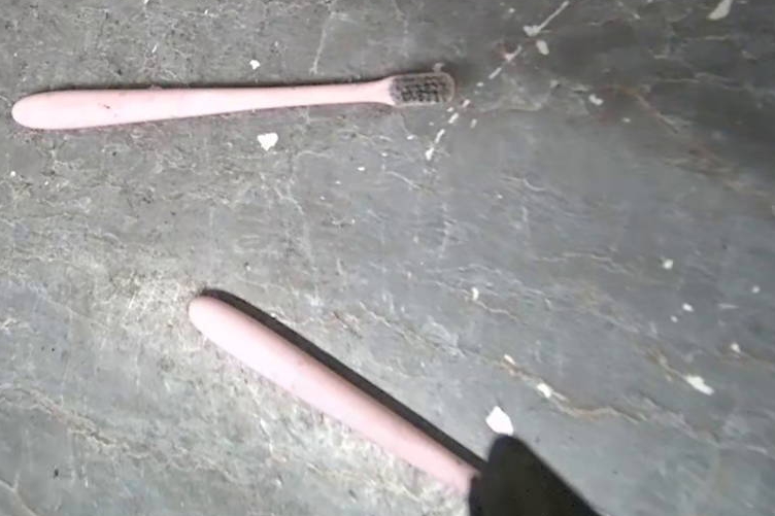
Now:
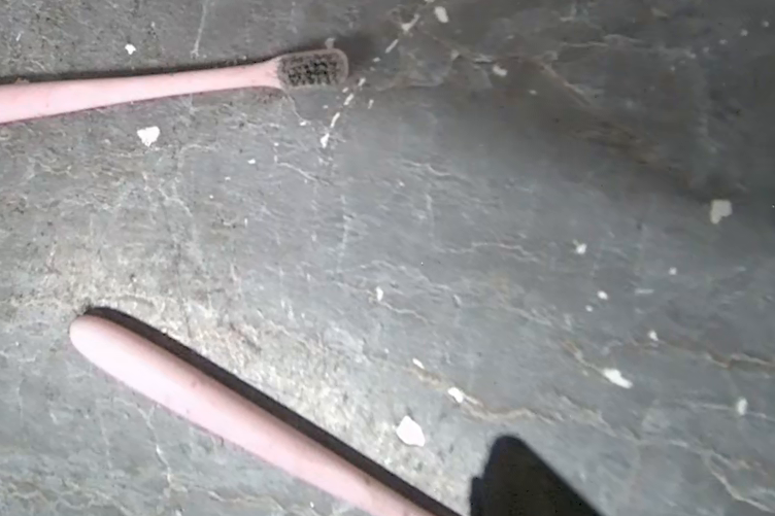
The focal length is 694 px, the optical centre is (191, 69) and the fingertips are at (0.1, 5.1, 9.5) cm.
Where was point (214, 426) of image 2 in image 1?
[317, 403]
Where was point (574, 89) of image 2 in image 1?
[665, 119]
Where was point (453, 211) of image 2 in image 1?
[548, 223]
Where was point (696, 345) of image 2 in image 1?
out of view
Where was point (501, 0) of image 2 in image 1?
[599, 37]
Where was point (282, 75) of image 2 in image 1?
[394, 93]
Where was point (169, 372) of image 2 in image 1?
[277, 352]
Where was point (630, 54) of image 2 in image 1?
[719, 90]
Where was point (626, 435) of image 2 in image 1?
[706, 438]
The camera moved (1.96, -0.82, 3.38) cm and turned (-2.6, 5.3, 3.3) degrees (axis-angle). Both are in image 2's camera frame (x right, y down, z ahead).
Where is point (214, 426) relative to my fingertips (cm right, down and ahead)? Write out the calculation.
Match in image 1: (317, 403)
Lens distortion: small
Corrected for the turn = (317, 403) rotated by (2.6, -5.3, -3.3) degrees = (267, 355)
Shift in y = 355 - 426 = -71 px
Pixels from centre = 355 - 69 = 286 px
Depth = (focal length * move down - pixels from centre * move ahead) / shift = (694 * (-0.82) - 286 * 3.38) / (-71) = (-569.08 - 966.68) / (-71) = -1535.76 / (-71) = 21.6 cm
Right of the camera ≈ 0.7 cm
Down from the camera ≈ 10.4 cm
From the fingertips = (right, down, depth) - fingertips = (0.7, 10.4, 21.6) - (0.1, 5.1, 9.5) = (0.6, 5.3, 12.1) cm
Would closing now pinch that exact spot? no
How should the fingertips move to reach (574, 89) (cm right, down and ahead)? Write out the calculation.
Match in image 1: (665, 119)
Lens distortion: small, but non-square pixels can throw off triangulation
Depth by eye ≈ 18.4 cm
Right of the camera = (x - centre x) * depth / focal length = (574 - 191) * 18.4 / 694 = 10.2 cm
Down from the camera = (y - centre y) * depth / focal length = (89 - 69) * 18.4 / 694 = 0.5 cm
From the fingertips = (right, down, depth) - fingertips = (10.2, 0.5, 18.4) - (0.1, 5.1, 9.5) = (10.1, -4.6, 8.9) cm
Would closing now pinch that exact spot? no
